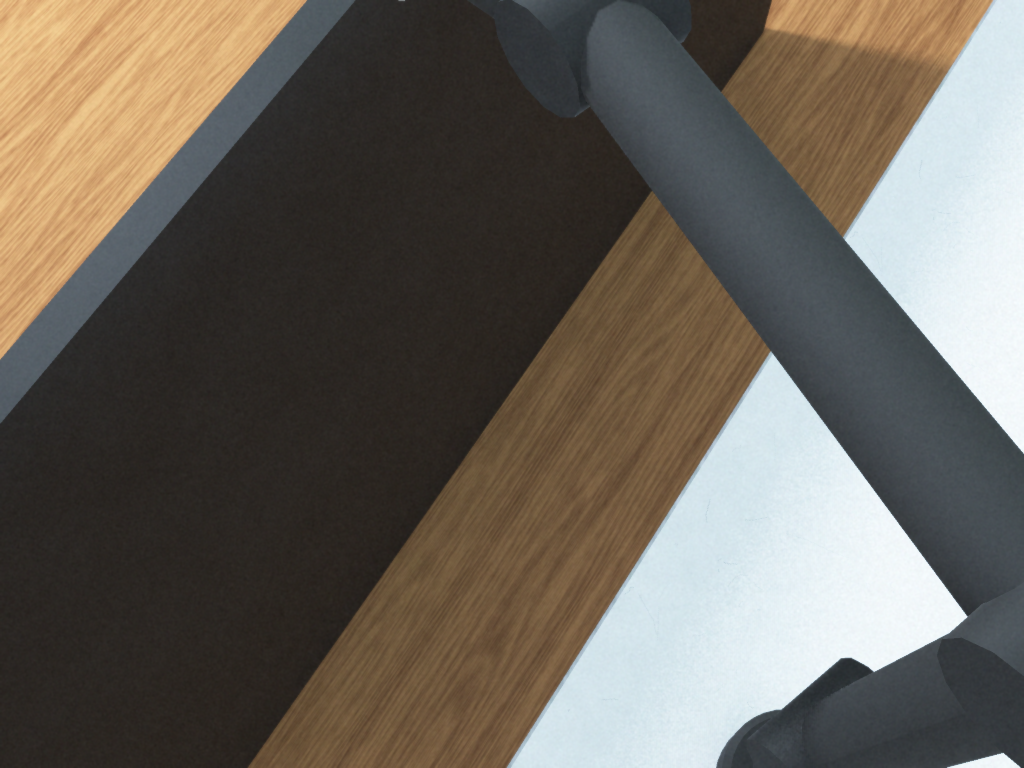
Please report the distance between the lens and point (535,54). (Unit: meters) 0.564 metres
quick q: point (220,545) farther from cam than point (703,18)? no
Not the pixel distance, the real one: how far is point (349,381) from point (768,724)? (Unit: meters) 0.491 metres
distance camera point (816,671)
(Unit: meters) 0.789 metres
